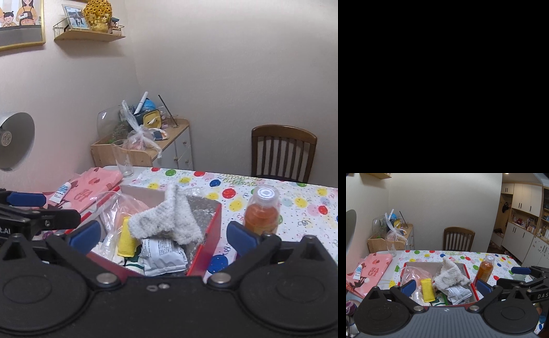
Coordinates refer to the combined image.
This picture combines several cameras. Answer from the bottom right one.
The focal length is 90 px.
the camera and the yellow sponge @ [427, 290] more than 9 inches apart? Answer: Yes
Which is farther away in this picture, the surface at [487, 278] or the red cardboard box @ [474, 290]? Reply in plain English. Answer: Of the surface at [487, 278] and the red cardboard box @ [474, 290], the camera is farther from the surface at [487, 278].
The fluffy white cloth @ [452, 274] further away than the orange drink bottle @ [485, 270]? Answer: No
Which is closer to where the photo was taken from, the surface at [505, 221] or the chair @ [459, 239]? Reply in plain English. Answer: In the comparison between the surface at [505, 221] and the chair @ [459, 239], the closer to the camera is the chair @ [459, 239].
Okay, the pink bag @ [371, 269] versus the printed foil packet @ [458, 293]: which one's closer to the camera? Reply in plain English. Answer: In the depth comparison of the pink bag @ [371, 269] and the printed foil packet @ [458, 293], the closer one is the printed foil packet.
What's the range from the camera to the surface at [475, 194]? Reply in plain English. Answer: The surface at [475, 194] lies at roughly 42.6 inches from the camera.
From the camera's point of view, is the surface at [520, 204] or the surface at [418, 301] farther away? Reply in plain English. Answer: For the surface at [418, 301] versus the surface at [520, 204], the deeper object is the surface at [520, 204].
